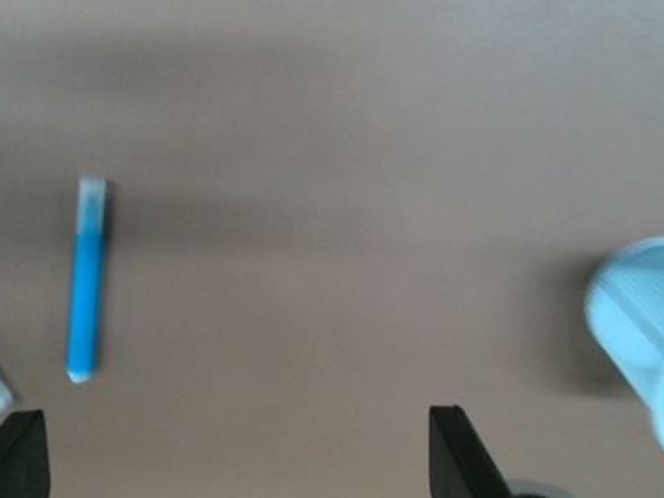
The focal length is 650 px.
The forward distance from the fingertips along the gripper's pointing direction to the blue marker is 23.1 centimeters.
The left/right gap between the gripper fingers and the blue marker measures 10.6 centimeters to the left.
